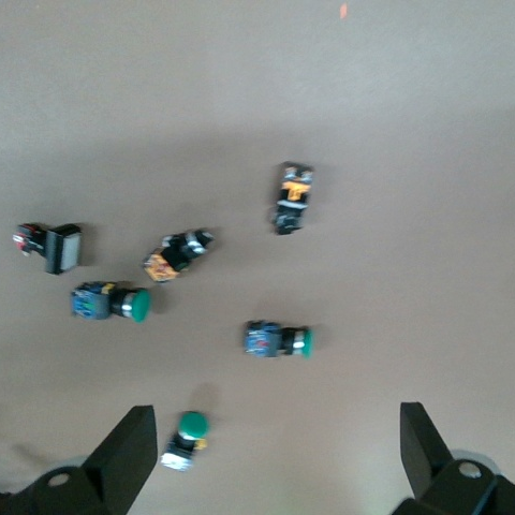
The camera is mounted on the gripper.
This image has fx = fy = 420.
After a 46 cm push forward along its pointing axis, is the end effector still shy of the green push buttons @ (278,340)?
nope

I need to line up with the green push buttons @ (278,340). How far sideways? [cm] Use signs: + is right.
-1.9

